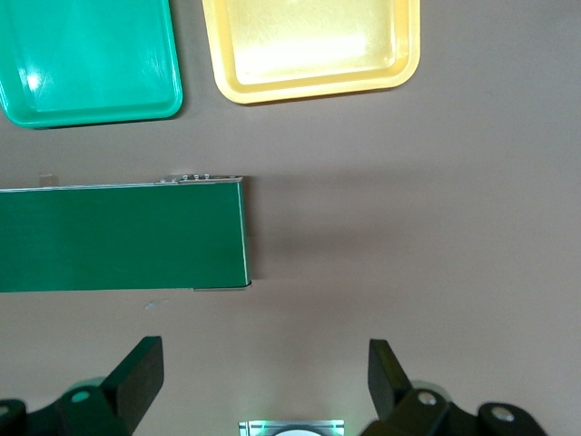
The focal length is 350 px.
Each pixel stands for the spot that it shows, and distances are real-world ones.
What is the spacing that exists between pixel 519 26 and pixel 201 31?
1.365 ft

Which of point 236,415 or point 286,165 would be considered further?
point 236,415

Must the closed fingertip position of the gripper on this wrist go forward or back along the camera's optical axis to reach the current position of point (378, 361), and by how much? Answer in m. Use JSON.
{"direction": "back", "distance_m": 0.033}

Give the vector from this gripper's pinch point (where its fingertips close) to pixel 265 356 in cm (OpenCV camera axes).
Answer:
(-3.7, 17.9, 44.8)

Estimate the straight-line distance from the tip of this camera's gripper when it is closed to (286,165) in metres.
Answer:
0.377

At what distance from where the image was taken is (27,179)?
0.534m

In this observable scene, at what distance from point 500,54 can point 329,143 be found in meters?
0.253

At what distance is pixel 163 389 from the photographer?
2.100ft

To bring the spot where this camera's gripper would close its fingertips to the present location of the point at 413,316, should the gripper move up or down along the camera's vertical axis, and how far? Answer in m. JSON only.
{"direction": "down", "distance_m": 0.101}

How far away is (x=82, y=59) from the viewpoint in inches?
18.88

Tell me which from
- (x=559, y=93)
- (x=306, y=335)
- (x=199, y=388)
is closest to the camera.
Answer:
(x=559, y=93)

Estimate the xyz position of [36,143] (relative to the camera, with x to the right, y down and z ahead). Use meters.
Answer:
(-0.381, -0.113, 0.518)

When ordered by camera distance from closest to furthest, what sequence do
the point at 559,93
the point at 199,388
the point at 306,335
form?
the point at 559,93 → the point at 306,335 → the point at 199,388

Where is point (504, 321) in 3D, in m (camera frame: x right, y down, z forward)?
(0.350, 0.168, 0.576)

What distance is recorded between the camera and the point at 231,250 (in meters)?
0.485

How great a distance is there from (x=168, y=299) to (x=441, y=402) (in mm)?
550

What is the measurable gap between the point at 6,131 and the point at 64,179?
10.3cm

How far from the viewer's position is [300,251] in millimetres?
552

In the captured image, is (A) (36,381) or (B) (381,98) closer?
(B) (381,98)

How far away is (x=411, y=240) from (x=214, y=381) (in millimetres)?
424

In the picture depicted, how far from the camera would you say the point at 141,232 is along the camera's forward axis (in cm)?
47.8

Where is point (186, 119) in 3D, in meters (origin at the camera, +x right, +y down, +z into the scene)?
(-0.152, -0.143, 0.500)

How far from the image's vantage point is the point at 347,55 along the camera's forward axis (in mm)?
468

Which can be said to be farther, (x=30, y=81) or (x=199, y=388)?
(x=199, y=388)

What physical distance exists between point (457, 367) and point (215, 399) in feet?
1.433

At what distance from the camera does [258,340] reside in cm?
60.2

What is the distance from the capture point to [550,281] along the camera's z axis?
0.552 meters
